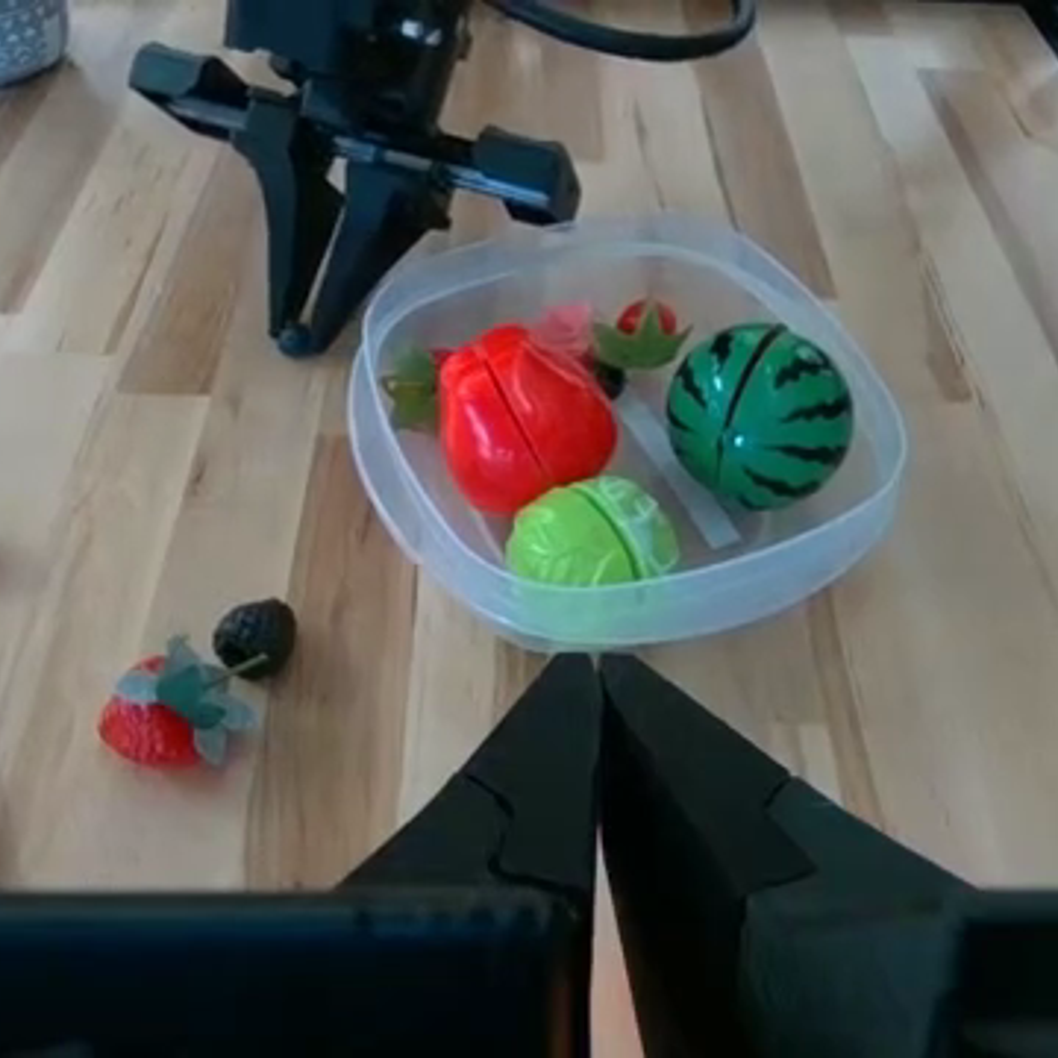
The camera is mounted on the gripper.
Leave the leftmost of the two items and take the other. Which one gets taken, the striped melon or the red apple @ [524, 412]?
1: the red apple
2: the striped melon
2
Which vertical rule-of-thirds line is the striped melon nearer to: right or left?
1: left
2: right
2
